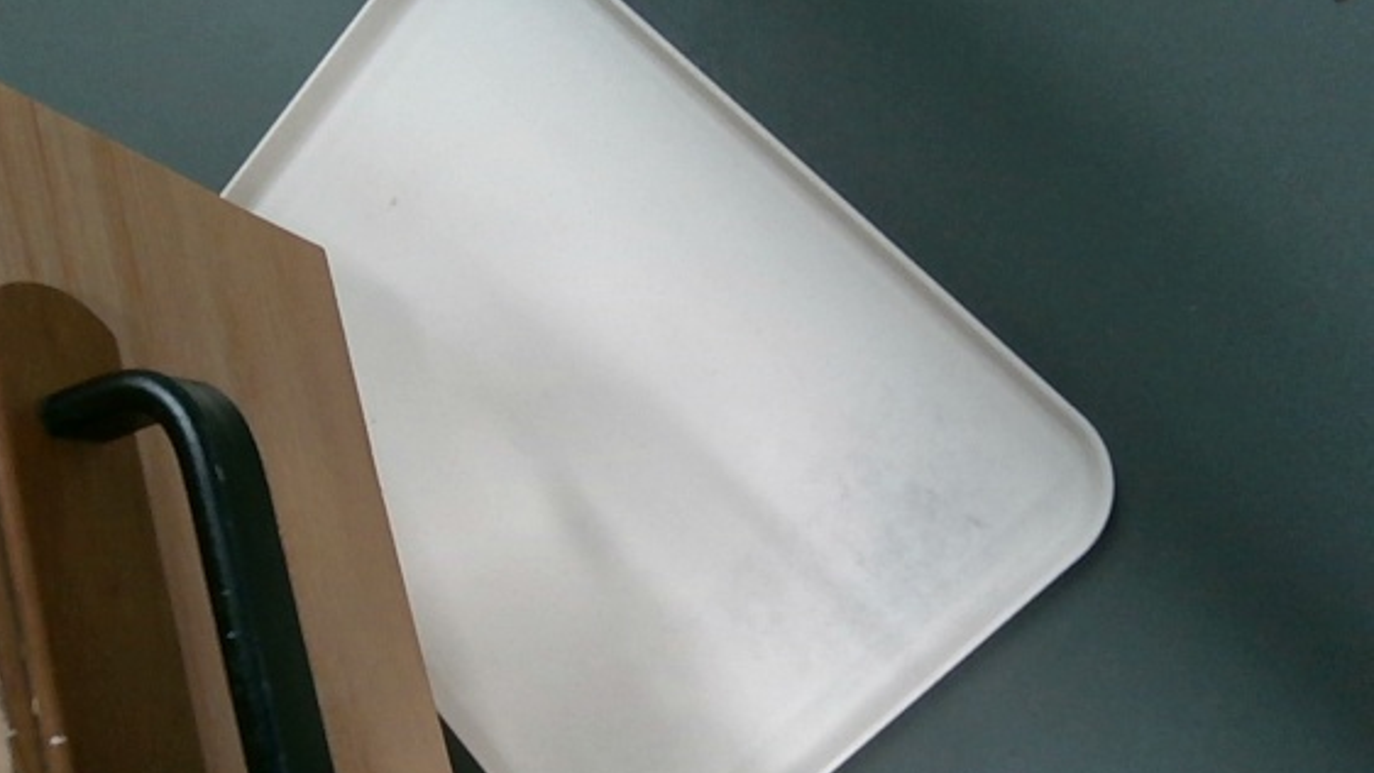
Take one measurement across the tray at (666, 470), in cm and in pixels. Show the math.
Physical size ≈ 38.6 cm
Edge pixels: (287, 108), (894, 715)
Size in pixels = √((894 - 287)² + (715 - 108)²) = 858 px
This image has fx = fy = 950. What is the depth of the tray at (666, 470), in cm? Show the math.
Depth = focal length · physical size / size in pixels = 950 · 38.6 / 858 = 42.7 cm
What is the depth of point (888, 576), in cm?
36.3
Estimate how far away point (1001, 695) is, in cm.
35.1
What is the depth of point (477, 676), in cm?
42.0
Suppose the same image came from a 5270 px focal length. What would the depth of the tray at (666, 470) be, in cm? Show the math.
Depth = focal length · physical size / size in pixels = 5270 · 38.6 / 858 = 237.1 cm
